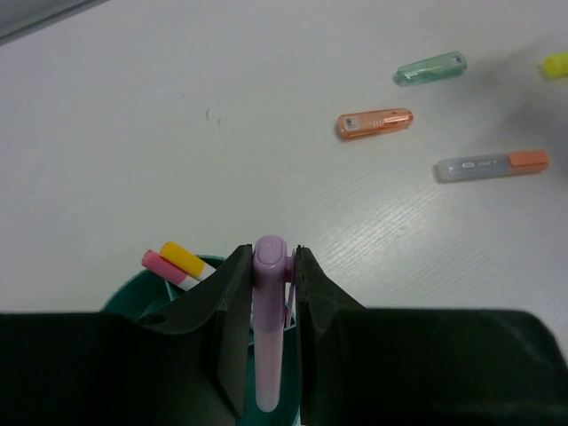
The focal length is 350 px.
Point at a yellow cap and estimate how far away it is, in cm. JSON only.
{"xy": [555, 66], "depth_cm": 40.8}
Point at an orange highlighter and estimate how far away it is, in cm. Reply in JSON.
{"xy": [359, 124], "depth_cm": 37.5}
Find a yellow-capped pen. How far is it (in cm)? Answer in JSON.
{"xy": [172, 252], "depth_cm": 23.1}
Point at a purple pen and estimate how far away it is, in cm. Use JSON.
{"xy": [271, 250], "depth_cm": 14.0}
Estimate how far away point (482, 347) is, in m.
0.032
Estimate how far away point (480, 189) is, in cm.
36.7
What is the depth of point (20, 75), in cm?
40.1
